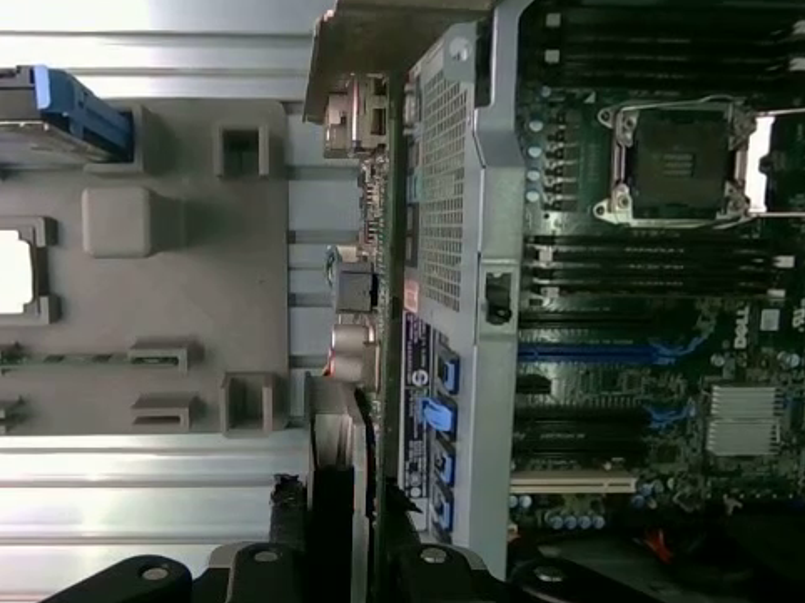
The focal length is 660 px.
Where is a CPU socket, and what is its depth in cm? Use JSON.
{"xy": [678, 151], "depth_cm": 39.4}
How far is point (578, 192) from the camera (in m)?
0.397
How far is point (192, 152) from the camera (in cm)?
40.1
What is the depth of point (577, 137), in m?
0.392
